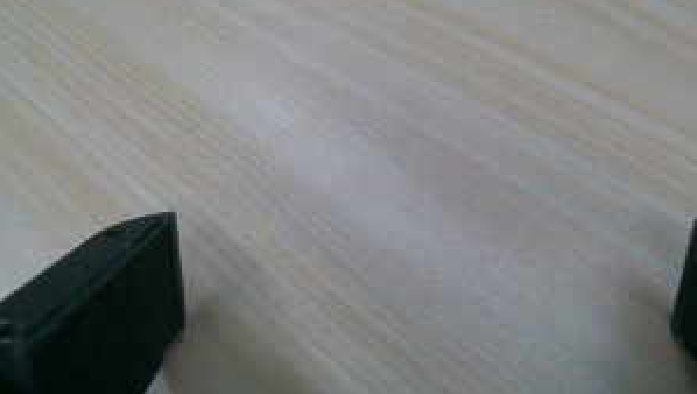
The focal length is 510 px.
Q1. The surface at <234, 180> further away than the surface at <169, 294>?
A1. Yes

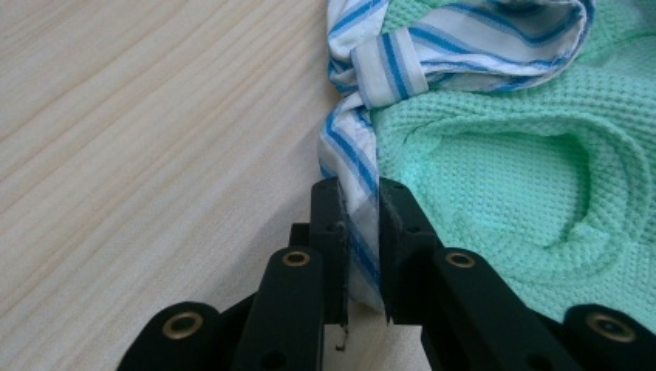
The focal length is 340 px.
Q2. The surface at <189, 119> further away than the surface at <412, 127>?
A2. Yes

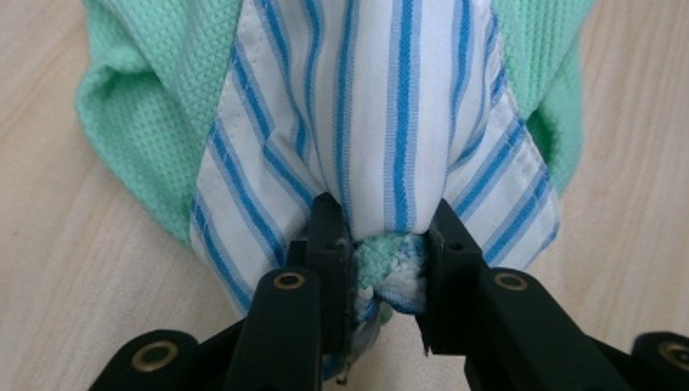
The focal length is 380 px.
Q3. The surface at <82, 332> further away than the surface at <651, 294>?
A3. No

